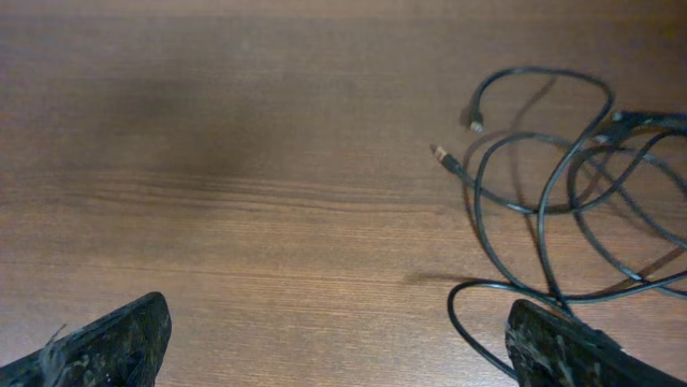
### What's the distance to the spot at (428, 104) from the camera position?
418 mm, roughly.

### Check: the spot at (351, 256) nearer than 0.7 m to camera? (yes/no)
yes

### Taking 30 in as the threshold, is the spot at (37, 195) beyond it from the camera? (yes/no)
no

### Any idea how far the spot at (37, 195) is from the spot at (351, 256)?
roughly 355 mm

